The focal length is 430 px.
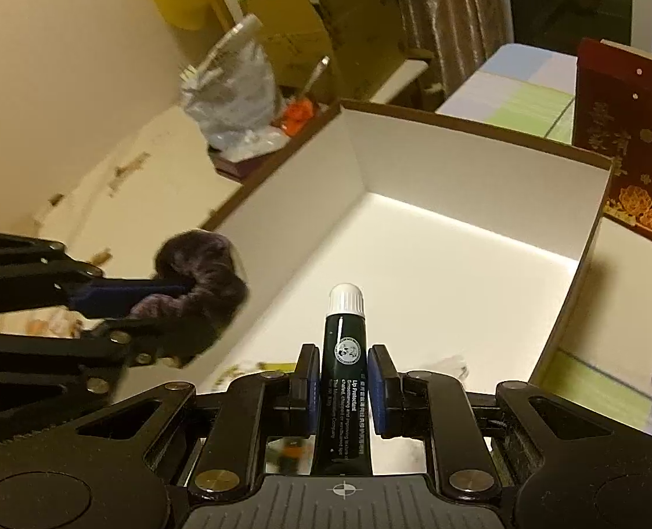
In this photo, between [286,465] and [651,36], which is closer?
[286,465]

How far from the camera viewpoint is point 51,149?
1.180 metres

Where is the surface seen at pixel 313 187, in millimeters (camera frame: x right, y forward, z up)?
(-11, 377, 69)

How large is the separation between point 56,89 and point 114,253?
63.4 cm

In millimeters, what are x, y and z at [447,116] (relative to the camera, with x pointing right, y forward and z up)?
(93, 307, 113)

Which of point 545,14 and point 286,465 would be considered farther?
point 545,14

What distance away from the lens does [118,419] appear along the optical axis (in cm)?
7.5

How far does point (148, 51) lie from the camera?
1.243 m

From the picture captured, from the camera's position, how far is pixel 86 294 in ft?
0.524

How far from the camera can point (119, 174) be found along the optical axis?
122.2 cm

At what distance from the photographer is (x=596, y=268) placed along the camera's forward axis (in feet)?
1.028

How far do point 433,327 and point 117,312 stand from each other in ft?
0.778

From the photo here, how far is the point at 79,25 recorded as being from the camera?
3.390 ft

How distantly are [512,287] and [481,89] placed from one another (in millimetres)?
314

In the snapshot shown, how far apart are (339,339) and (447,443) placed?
72mm

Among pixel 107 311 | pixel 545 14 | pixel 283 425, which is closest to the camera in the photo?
pixel 283 425

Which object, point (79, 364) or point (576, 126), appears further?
point (576, 126)

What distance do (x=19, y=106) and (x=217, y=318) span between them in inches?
53.31

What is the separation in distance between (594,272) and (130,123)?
57.52 inches

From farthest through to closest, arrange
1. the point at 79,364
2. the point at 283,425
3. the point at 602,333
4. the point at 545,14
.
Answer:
the point at 545,14 → the point at 602,333 → the point at 79,364 → the point at 283,425

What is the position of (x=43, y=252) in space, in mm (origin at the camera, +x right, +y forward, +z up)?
(-128, 164, 4)

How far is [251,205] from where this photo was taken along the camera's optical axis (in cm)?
33.1

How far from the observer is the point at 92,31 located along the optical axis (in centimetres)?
107.5
